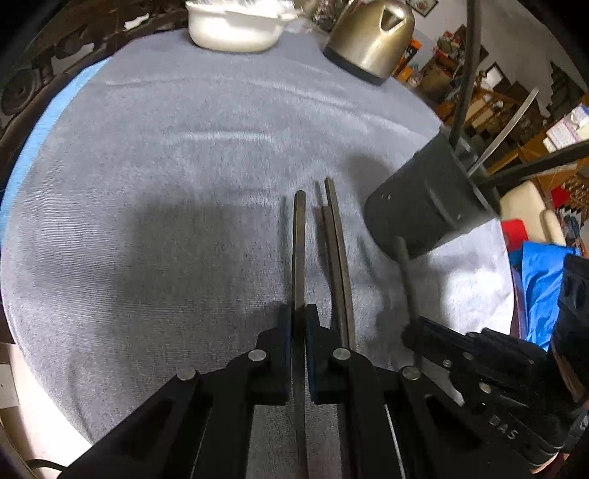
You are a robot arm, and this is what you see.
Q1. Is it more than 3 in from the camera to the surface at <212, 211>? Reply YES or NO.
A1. YES

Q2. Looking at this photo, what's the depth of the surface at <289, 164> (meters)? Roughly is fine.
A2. Somewhere near 0.18 m.

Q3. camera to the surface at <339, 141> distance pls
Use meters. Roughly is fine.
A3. It's roughly 0.22 m from the lens.

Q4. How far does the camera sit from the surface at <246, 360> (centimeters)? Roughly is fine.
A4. That's 8 cm.

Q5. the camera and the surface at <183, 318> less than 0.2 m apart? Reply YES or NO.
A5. YES

